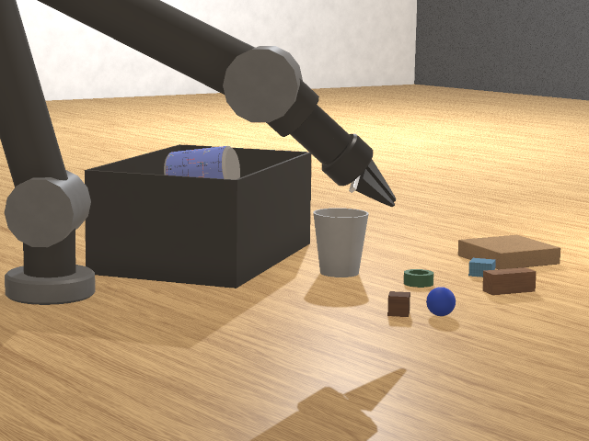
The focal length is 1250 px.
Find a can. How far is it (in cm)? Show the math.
Pixel: (203, 163)
Endpoints: (166, 158), (239, 163)
Size in the image = sqrt((239 - 166)^2 + (163 - 158)^2) = 73 px
Physical size ≈ 12.0 cm
Distance from the camera = focal length * physical size / size in the image = 1250 * 12.0 / 73 = 205.5 cm
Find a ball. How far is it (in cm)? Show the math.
Pixel: (441, 301)
Endpoints: (426, 301), (455, 301)
Size in the image = 455 - 426 = 29 px
Physical size ≈ 4.0 cm
Distance from the camera = focal length * physical size / size in the image = 1250 * 4.0 / 29 = 172.4 cm
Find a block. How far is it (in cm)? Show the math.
Pixel: (480, 266)
Endpoints: (469, 266), (494, 268)
Size in the image = sqrt((494 - 469)^2 + (268 - 266)^2) = 25 px
Physical size ≈ 4.0 cm
Distance from the camera = focal length * physical size / size in the image = 1250 * 4.0 / 25 = 200.0 cm
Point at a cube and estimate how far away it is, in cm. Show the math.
Pixel: (398, 304)
Endpoints: (397, 316), (399, 292)
Size in the image = sqrt((399 - 397)^2 + (316 - 292)^2) = 24 px
Physical size ≈ 3.4 cm
Distance from the camera = focal length * physical size / size in the image = 1250 * 3.4 / 24 = 177.1 cm
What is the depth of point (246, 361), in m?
1.55
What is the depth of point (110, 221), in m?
1.99
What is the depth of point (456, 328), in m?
1.73
